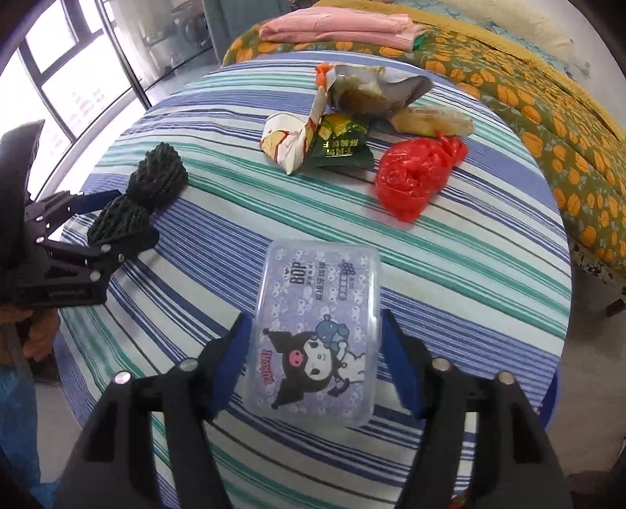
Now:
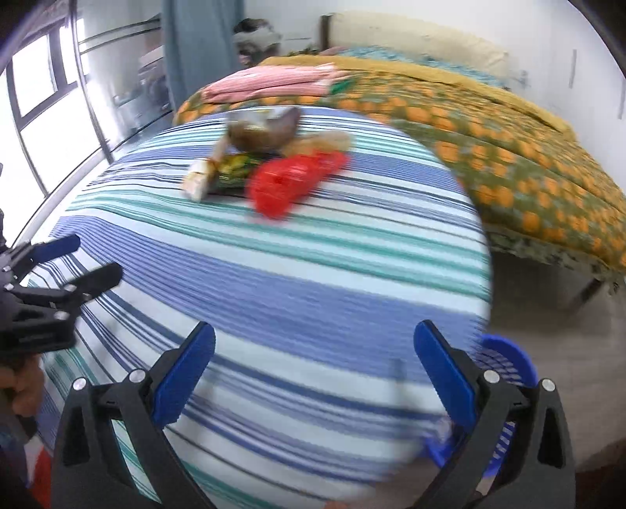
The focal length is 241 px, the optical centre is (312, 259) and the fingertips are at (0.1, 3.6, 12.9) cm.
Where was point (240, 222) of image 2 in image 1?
[356, 215]
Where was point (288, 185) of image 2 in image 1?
[424, 183]
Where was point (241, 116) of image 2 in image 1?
[347, 70]
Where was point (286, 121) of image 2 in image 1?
[404, 88]
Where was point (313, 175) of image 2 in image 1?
[446, 171]
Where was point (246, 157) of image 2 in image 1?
[347, 120]
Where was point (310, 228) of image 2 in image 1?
[441, 239]
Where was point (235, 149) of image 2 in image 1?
[331, 107]
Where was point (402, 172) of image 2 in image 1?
[507, 173]
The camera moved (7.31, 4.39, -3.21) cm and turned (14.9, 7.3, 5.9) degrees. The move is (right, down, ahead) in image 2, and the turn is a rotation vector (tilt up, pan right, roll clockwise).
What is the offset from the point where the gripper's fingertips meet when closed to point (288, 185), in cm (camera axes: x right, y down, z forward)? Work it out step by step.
Match in image 1: (424, 183)
Lens distortion: too large to triangulate
Estimated depth ≈ 19.7 cm
Right of the camera ≈ -2.0 cm
Down from the camera ≈ -6.2 cm
Offset = (right, down, depth) - fingertips = (-2.0, -6.2, 19.7) - (0.1, 3.6, 12.9) = (-2.1, -9.8, 6.8) cm
Would closing now pinch that exact spot? no
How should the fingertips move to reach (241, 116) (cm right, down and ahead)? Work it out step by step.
Match in image 1: (347, 70)
Lens distortion: too large to triangulate
Estimated depth ≈ 22.7 cm
Right of the camera ≈ -8.0 cm
Down from the camera ≈ -16.0 cm
Offset = (right, down, depth) - fingertips = (-8.0, -16.0, 22.7) - (0.1, 3.6, 12.9) = (-8.1, -19.6, 9.8) cm
Would closing now pinch that exact spot? no
